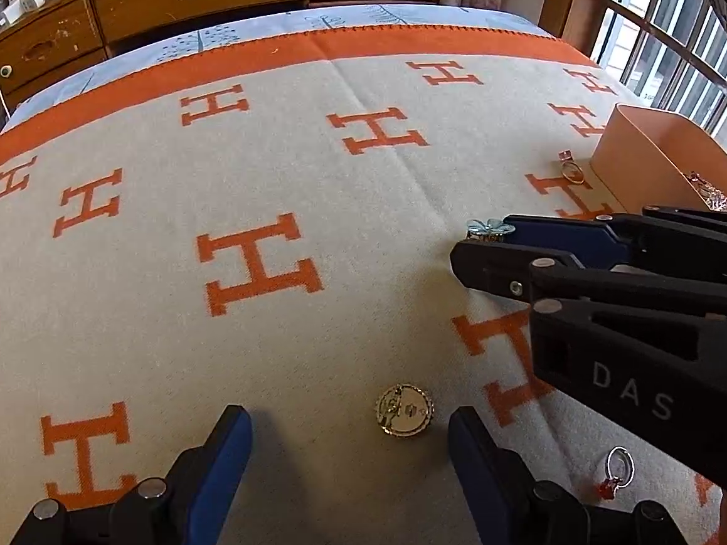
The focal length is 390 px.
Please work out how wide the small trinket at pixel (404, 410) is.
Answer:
The small trinket at pixel (404, 410): about 1.9 cm.
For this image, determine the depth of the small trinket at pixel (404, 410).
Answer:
Roughly 12.4 cm from the viewpoint.
